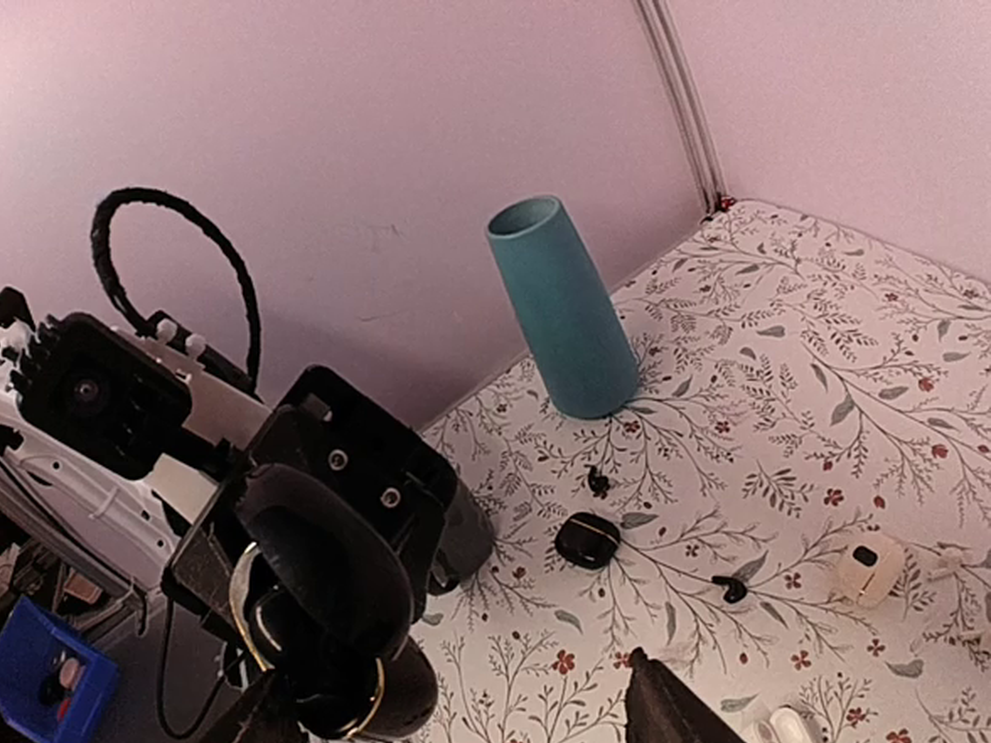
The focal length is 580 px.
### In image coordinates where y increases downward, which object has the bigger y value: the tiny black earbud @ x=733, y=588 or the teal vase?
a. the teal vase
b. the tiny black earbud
b.

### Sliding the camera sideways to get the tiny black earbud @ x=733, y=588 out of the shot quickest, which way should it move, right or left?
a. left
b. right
a.

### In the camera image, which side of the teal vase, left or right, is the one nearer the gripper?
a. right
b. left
b.

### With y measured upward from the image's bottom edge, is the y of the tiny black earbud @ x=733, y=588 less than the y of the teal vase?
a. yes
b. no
a.

